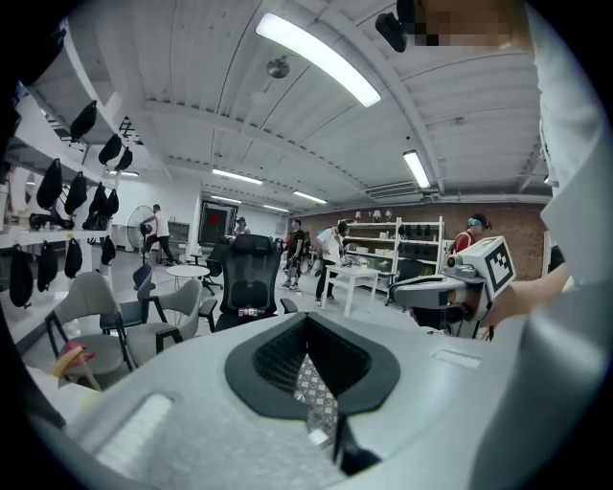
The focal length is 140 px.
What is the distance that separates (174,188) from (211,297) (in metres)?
3.767

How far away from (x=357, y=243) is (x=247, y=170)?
3.869m

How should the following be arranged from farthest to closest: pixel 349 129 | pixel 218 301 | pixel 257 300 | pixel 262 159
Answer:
pixel 262 159 → pixel 218 301 → pixel 349 129 → pixel 257 300

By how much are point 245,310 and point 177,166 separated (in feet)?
13.190

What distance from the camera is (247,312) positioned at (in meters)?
1.120

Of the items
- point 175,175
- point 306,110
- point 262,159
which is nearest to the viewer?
point 306,110

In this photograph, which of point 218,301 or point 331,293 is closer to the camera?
point 218,301

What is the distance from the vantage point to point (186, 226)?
149.98 inches

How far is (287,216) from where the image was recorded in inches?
215.42

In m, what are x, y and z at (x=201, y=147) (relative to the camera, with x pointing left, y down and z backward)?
(2.213, -2.039, -2.406)

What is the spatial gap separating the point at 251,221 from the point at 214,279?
2615 mm

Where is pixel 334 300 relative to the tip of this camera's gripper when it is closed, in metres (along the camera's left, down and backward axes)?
(-0.638, 1.170, -2.740)

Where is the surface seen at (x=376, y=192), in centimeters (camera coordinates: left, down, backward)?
(-201.5, -135.0, -361.7)

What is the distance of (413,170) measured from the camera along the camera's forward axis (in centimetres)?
192.2

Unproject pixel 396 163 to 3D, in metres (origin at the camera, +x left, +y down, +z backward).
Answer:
(-1.848, -1.577, -2.391)

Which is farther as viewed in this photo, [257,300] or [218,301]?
[218,301]

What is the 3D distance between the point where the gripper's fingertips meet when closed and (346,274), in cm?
206.2

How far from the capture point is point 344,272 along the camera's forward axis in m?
2.085

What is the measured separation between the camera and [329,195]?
4.776m

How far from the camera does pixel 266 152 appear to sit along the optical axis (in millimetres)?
2700

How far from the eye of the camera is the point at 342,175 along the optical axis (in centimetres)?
318.7

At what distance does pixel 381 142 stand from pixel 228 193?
4.987 metres

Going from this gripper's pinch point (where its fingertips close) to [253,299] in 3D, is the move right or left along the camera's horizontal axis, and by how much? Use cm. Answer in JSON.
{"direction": "left", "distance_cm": 45.1}

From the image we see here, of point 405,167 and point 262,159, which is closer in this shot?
point 405,167

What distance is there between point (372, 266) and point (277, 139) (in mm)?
3703

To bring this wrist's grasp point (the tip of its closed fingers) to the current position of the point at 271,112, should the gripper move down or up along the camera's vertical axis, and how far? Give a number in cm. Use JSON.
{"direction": "up", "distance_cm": 193.0}

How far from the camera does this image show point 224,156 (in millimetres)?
2833
